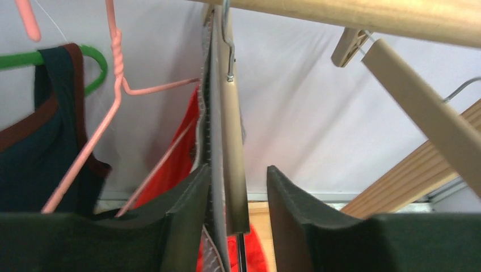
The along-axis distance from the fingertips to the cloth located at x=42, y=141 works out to 8 cm.
